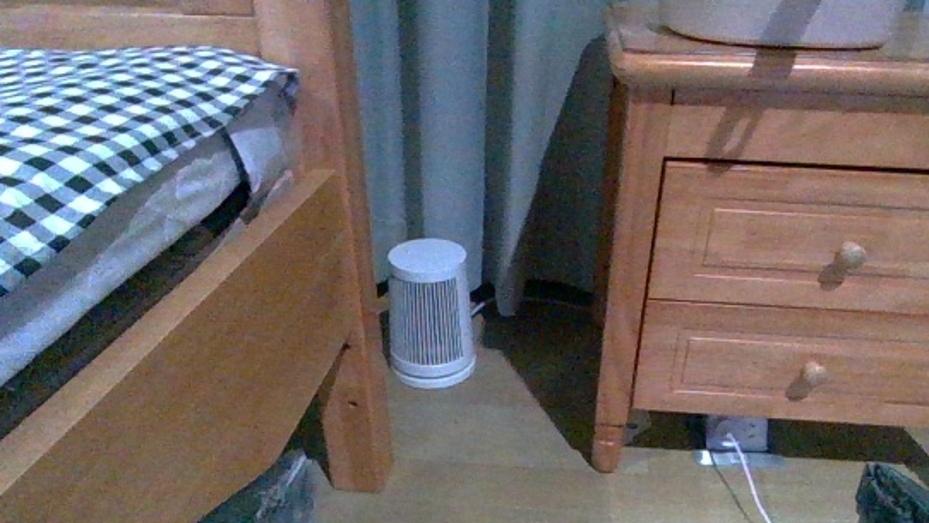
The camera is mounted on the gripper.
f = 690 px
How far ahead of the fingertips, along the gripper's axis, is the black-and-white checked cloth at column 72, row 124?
29 cm
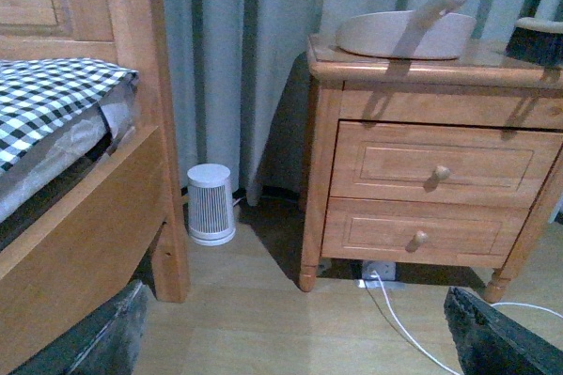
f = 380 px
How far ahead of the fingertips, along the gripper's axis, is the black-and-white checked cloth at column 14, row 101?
29 cm
